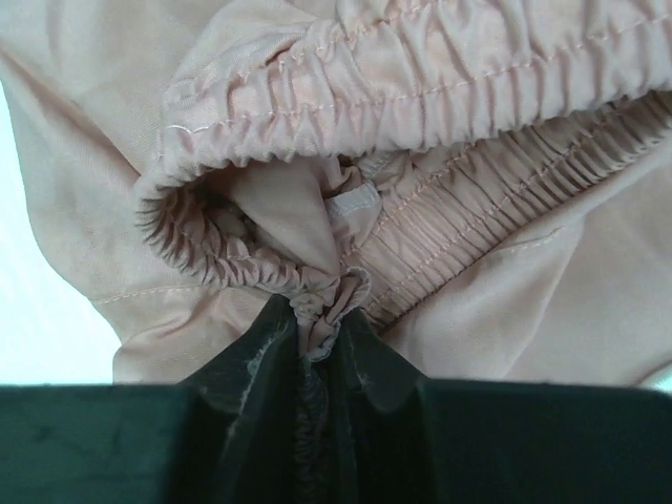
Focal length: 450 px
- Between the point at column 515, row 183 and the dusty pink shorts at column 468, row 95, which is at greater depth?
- Probably the point at column 515, row 183.
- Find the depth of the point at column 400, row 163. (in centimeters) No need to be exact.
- I'd estimate 13 cm.
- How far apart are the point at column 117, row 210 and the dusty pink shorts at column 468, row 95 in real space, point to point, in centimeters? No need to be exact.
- Roughly 10 cm in a straight line.
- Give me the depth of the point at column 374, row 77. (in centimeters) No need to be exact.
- It's about 9 cm away.
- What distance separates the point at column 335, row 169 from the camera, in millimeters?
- I'd estimate 130 mm.
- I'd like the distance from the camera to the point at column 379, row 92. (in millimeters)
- Roughly 94 mm from the viewpoint.
